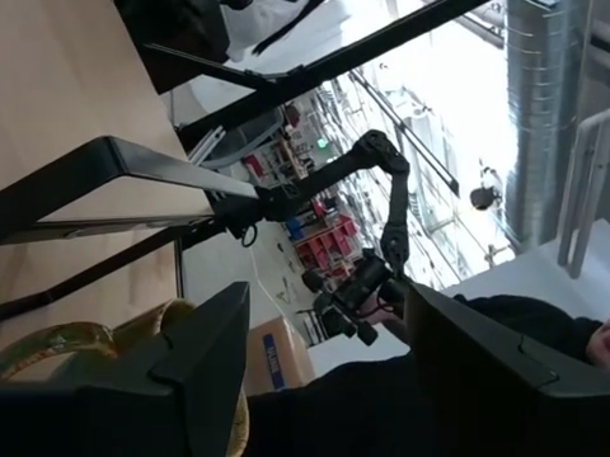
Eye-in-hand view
Image-frame vertical shift to point the fingers at the small handle at 75,337	down
required lateral move for the small handle at 75,337	left
axial distance tip to the small handle at 75,337 (inches)	3
